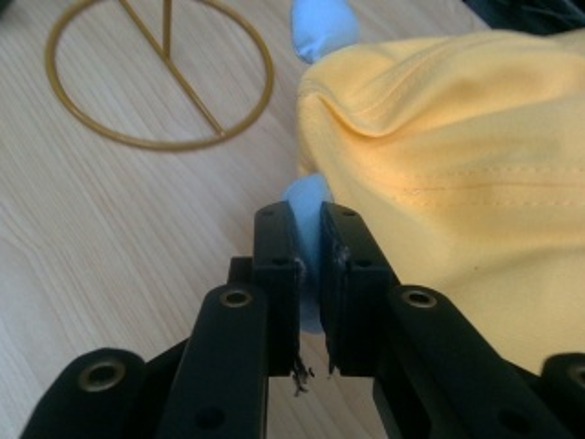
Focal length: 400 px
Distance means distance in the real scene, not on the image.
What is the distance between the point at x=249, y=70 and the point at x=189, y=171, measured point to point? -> around 4 in
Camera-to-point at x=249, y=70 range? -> around 12 in
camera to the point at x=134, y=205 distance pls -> around 9 in
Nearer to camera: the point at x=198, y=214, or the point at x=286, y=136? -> the point at x=198, y=214
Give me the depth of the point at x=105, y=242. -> around 9 in
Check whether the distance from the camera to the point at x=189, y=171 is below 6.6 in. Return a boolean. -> false
